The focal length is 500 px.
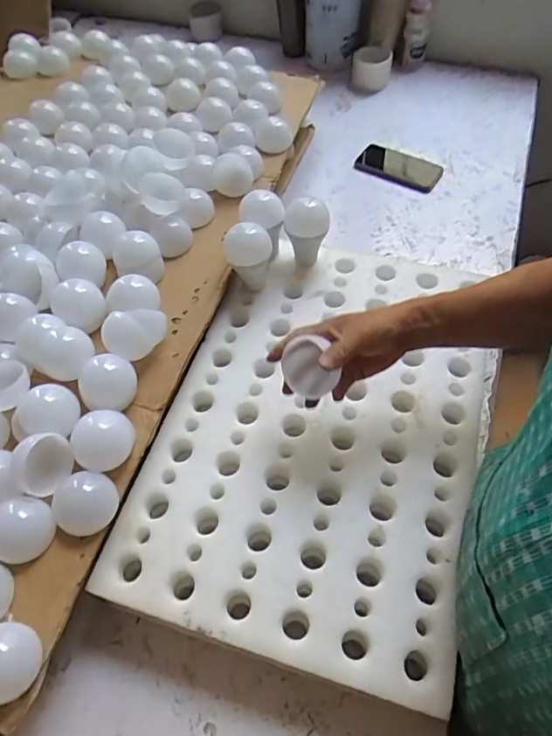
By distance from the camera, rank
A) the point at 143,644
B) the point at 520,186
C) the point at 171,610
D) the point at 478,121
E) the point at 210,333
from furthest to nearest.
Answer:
the point at 478,121 > the point at 520,186 > the point at 210,333 > the point at 143,644 > the point at 171,610

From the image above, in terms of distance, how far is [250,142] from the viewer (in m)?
0.91

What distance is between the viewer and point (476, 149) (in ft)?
3.53

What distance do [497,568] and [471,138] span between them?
3.311 ft

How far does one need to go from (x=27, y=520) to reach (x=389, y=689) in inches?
15.43

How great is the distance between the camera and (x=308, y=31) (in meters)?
1.22

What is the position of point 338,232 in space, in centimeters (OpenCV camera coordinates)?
(11.5, -25.1, 92.5)

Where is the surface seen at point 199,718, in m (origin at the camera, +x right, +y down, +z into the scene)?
(-0.080, 0.364, 0.522)

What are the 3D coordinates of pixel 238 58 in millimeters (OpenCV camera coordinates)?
(-76, -638, 1032)

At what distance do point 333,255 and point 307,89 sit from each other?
47.3 centimetres

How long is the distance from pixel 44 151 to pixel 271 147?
0.41m

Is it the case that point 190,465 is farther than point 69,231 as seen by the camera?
No

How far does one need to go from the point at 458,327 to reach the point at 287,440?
0.24 m

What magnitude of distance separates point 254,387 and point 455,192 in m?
0.63

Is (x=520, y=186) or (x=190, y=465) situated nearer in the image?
(x=190, y=465)

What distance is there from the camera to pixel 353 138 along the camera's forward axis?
1.09 metres

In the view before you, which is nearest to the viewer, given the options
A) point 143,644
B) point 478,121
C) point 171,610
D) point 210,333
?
point 171,610

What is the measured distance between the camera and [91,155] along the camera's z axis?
2.930 feet

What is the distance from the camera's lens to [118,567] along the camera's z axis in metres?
0.53

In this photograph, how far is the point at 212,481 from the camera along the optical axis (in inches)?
22.97

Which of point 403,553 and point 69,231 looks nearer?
point 403,553

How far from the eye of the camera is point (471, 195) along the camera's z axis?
0.98 m

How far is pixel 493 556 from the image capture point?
1.185 feet
